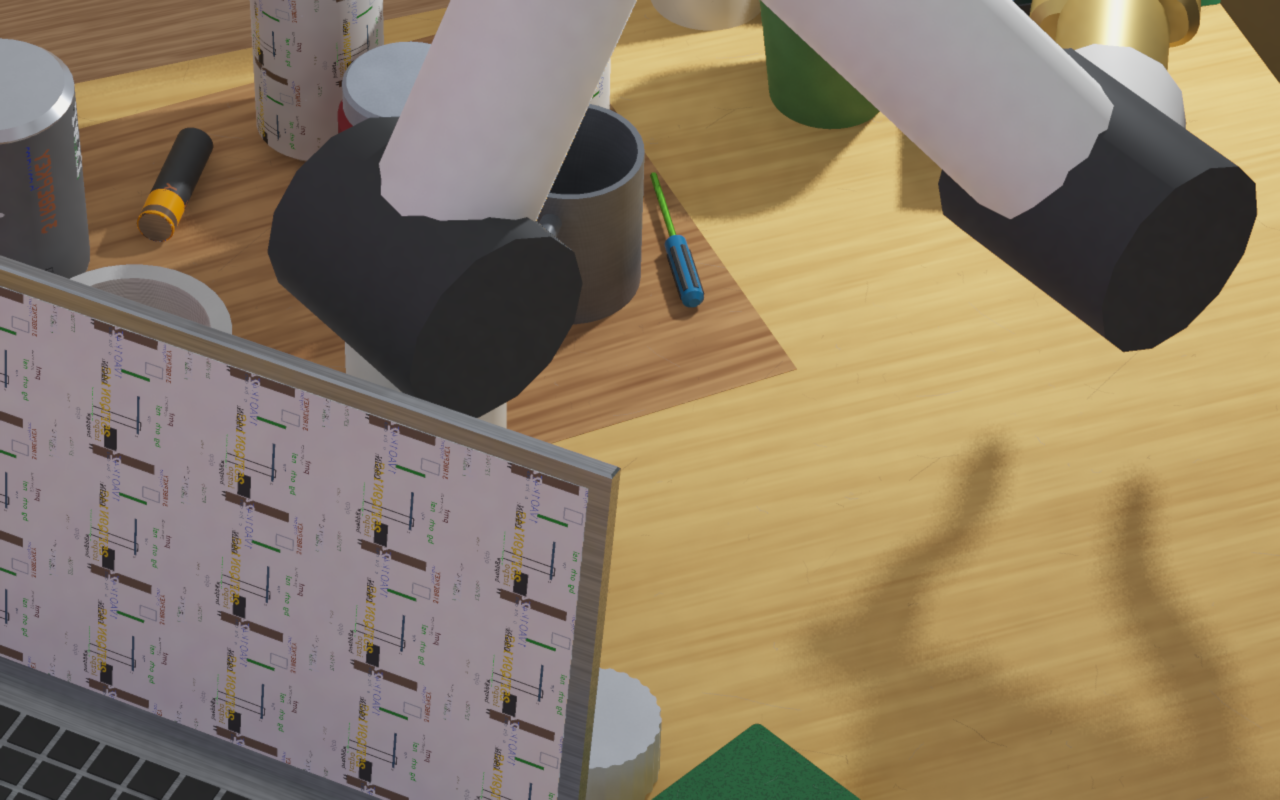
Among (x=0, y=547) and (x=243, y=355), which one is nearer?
(x=243, y=355)

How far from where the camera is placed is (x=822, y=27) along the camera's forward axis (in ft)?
5.179

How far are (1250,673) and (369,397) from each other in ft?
1.414

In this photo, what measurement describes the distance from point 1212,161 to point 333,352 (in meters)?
0.467

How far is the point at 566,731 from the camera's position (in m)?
1.595

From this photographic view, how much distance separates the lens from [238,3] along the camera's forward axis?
10.695 ft

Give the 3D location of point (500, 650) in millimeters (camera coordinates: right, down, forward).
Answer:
(-54, 98, 1588)

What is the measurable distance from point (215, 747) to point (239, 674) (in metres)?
0.045

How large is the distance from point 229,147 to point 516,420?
0.237 m

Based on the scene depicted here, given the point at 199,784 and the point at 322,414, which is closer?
the point at 322,414

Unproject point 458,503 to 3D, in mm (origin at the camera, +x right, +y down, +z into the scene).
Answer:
(-69, 40, 1558)

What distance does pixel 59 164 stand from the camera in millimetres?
1847

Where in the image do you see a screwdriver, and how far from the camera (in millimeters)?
[679, 256], 1916 millimeters

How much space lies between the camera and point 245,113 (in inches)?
78.83

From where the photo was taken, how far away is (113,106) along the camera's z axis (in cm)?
200.4

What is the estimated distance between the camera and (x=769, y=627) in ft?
5.774

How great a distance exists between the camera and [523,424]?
1.847 meters

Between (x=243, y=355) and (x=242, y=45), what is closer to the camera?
(x=243, y=355)
